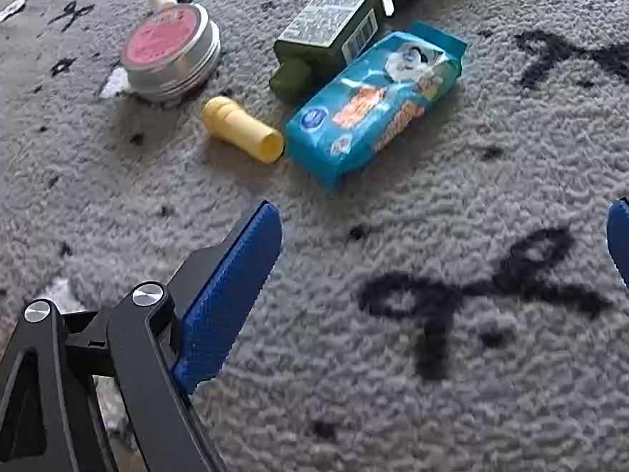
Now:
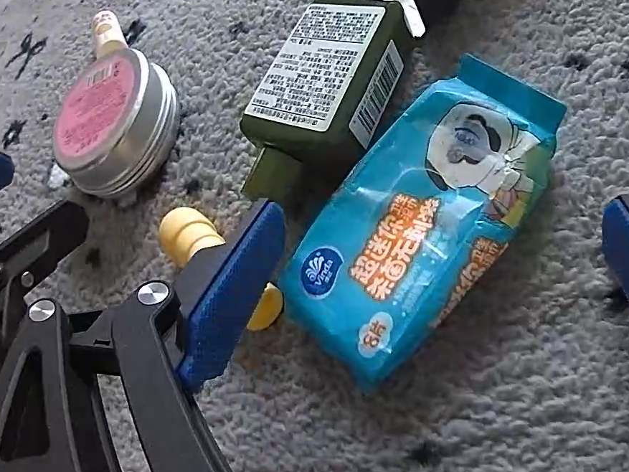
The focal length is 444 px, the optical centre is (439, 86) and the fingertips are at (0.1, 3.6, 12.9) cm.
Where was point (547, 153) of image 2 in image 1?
[454, 69]
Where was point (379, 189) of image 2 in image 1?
[355, 81]
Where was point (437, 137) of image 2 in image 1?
[392, 58]
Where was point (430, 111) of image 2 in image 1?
[389, 45]
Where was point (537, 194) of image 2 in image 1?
[445, 88]
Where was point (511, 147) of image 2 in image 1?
[432, 62]
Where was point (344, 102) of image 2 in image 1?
[340, 34]
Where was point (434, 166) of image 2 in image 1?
[388, 71]
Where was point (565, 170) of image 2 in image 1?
[466, 85]
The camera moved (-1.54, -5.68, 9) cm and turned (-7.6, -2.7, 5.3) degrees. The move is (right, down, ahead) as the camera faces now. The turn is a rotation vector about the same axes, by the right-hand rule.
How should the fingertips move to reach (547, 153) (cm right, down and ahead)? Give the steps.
In image 1: (454, 69)
Lens distortion: small
With the camera's turn undone = (454, 69) rotated by (7.6, 2.7, -5.3) degrees = (471, 7)
Disparity in y = 7 - 153 = -146 px
Pixels from centre = 7 - 86 = -79 px
Depth = (focal length × move down - pixels from centre × move ahead) / disparity = (444 × (-5.68) - (-79) × 9) / (-146) = (-2521.92 - (-711)) / (-146) = -1810.92 / (-146) = 12.4 cm
Right of the camera = (x - centre x) × depth / focal length = (547 - 439) × 12.4 / 444 = 3.0 cm
Down from the camera = (y - centre y) × depth / focal length = (153 - 86) × 12.4 / 444 = 1.9 cm
From the fingertips = (right, down, depth) - fingertips = (3.0, 1.9, 12.4) - (0.1, 3.6, 12.9) = (2.9, -1.7, -0.5) cm
Between the fingers? no
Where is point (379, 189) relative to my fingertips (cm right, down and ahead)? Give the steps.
In image 1: (355, 81)
Lens distortion: small
With the camera's turn undone = (355, 81) rotated by (7.6, 2.7, -5.3) degrees = (373, 29)
Disparity in y = 29 - 189 = -160 px
Pixels from centre = 29 - 86 = -57 px
Depth = (focal length × move down - pixels from centre × move ahead) / disparity = (444 × (-5.68) - (-57) × 9) / (-160) = (-2521.92 - (-513)) / (-160) = -2008.92 / (-160) = 12.6 cm
Right of the camera = (x - centre x) × depth / focal length = (379 - 439) × 12.6 / 444 = -1.7 cm
Down from the camera = (y - centre y) × depth / focal length = (189 - 86) × 12.6 / 444 = 2.9 cm
From the fingertips = (right, down, depth) - fingertips = (-1.7, 2.9, 12.6) - (0.1, 3.6, 12.9) = (-1.8, -0.7, -0.3) cm
Between the fingers? yes
